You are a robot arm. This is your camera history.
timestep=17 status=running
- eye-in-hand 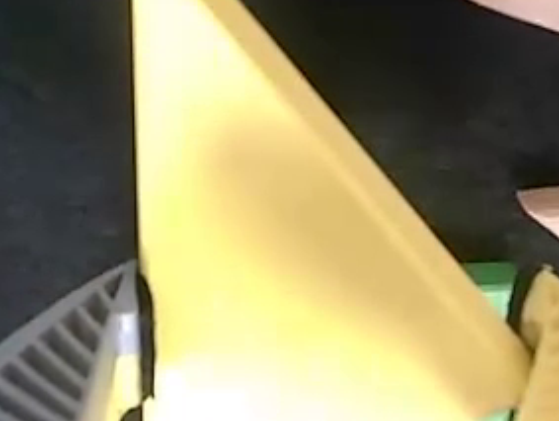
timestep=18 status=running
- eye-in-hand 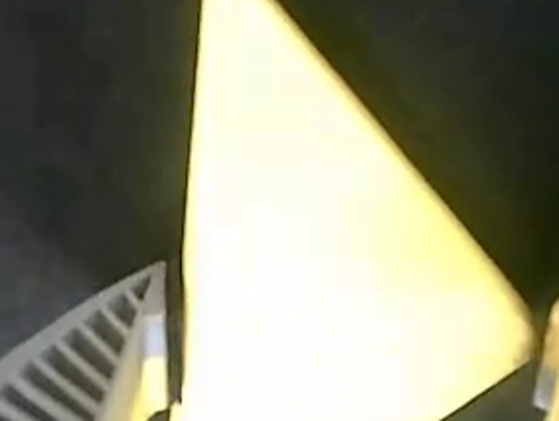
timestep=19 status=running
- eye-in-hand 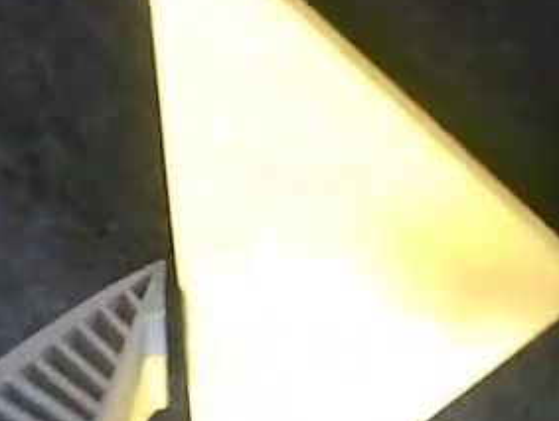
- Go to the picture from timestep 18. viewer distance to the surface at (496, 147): 4 inches
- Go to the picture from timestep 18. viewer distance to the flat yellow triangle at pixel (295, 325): 5 inches
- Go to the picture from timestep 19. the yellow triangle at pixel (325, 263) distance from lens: 4 inches
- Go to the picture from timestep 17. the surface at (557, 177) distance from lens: 6 inches
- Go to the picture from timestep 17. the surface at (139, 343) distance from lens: 5 inches
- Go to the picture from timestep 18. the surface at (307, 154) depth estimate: 4 inches
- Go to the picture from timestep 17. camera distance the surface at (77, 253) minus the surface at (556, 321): 1 inch
